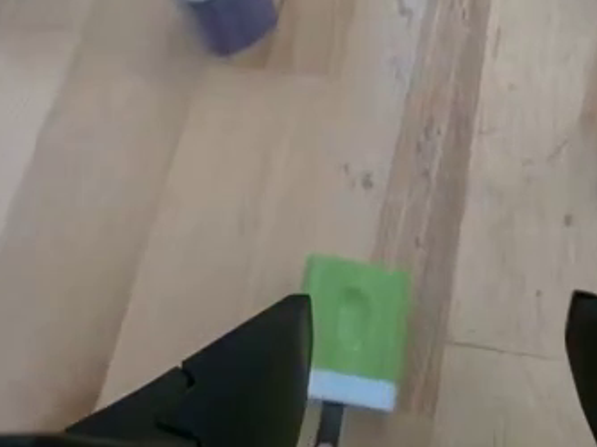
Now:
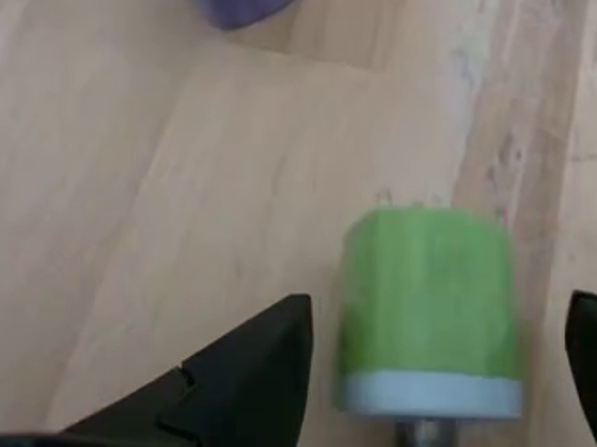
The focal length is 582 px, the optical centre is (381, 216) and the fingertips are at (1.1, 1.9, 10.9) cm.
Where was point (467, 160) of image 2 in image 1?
[401, 139]
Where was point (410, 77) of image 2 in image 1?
[357, 81]
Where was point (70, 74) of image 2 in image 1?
[110, 100]
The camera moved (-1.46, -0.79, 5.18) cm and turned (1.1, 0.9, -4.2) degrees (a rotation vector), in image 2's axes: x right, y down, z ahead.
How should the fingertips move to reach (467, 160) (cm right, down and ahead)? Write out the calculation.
In image 1: (401, 139)
Lens distortion: small
Corrected for the turn = (401, 139) rotated by (-1.1, -0.9, 4.2) degrees = (397, 152)
Parallax in x = 397 - 467 = -70 px
Pixels from centre = 397 - 381 = 16 px
Depth = (focal length * move right - pixels from centre * move ahead) / parallax = (582 * (-1.46) - 16 * 5.18) / (-70) = (-849.72 - 82.88) / (-70) = -932.6 / (-70) = 13.3 cm
Right of the camera = (x - centre x) * depth / focal length = (467 - 381) * 13.3 / 582 = 2.0 cm
Down from the camera = (y - centre y) * depth / focal length = (160 - 216) * 13.3 / 582 = -1.3 cm
Offset = (right, down, depth) - fingertips = (2.0, -1.3, 13.3) - (1.1, 1.9, 10.9) = (0.9, -3.2, 2.4) cm
Between the fingers? no
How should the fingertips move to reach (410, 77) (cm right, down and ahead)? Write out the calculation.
In image 1: (357, 81)
Lens distortion: small
Corrected for the turn = (357, 81) rotated by (-1.1, -0.9, 4.2) degrees = (357, 91)
Parallax in x = 357 - 410 = -53 px
Pixels from centre = 357 - 381 = -24 px
Depth = (focal length * move right - pixels from centre * move ahead) / parallax = (582 * (-1.46) - (-24) * 5.18) / (-53) = (-849.72 - (-124.32)) / (-53) = -725.4 / (-53) = 13.7 cm
Right of the camera = (x - centre x) * depth / focal length = (410 - 381) * 13.7 / 582 = 0.7 cm
Down from the camera = (y - centre y) * depth / focal length = (77 - 216) * 13.7 / 582 = -3.3 cm
Offset = (right, down, depth) - fingertips = (0.7, -3.3, 13.7) - (1.1, 1.9, 10.9) = (-0.4, -5.2, 2.8) cm
Between the fingers? no
